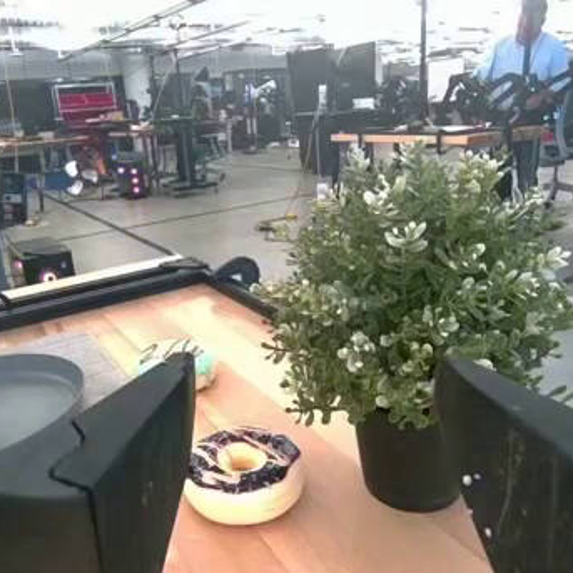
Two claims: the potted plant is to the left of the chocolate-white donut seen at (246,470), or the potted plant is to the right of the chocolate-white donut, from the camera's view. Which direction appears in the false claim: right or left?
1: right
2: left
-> 2: left
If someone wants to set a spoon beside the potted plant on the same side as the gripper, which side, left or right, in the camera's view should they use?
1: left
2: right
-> 1: left
